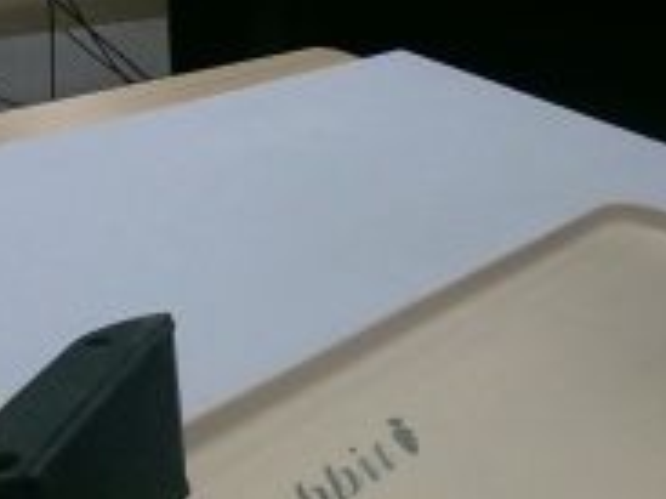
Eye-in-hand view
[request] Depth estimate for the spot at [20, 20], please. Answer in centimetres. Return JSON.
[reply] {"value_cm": 161.4}
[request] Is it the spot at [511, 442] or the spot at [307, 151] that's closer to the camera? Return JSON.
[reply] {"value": "spot at [511, 442]"}
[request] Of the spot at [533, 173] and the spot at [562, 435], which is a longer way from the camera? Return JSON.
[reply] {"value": "spot at [533, 173]"}
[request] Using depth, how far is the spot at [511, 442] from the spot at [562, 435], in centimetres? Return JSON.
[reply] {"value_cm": 2.3}
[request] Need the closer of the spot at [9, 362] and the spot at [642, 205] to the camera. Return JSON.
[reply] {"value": "spot at [9, 362]"}
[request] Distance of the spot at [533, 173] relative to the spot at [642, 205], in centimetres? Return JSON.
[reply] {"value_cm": 8.7}
